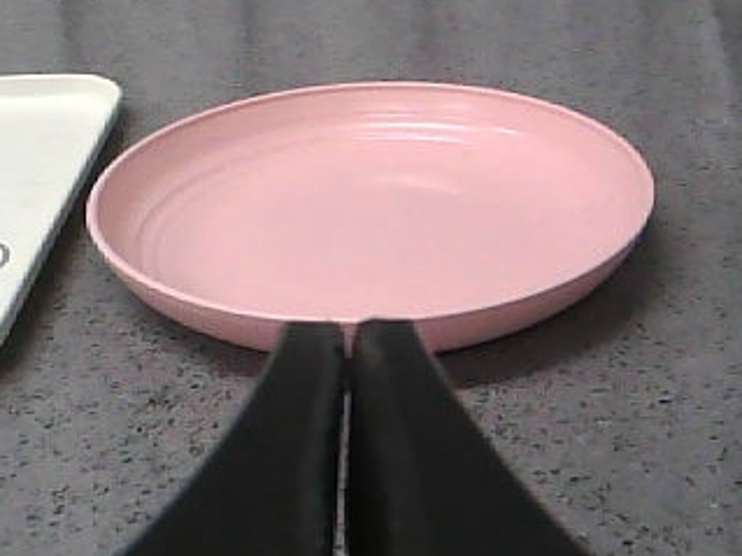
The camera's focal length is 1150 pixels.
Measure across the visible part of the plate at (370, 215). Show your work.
Actual size ≈ 18.7 cm
Opposite edges: (87, 212), (645, 219)
Apparent size = sqrt((645 - 87)^2 + (219 - 212)^2) = 558 px
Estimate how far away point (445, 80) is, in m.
0.59
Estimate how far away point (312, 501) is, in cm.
8.3
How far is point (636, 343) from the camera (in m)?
0.36
